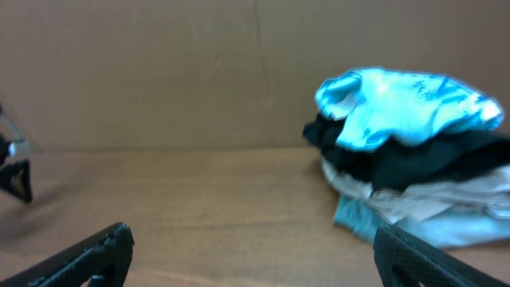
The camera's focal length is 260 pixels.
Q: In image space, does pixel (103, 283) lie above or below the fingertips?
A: Below
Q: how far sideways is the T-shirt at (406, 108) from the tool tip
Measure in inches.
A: Right by 7.9in
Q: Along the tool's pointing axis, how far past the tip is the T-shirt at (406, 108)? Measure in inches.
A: Approximately 10.0in
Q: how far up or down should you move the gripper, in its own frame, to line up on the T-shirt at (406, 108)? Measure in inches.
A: Down by 1.1in
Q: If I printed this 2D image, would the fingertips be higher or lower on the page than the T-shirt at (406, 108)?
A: Lower
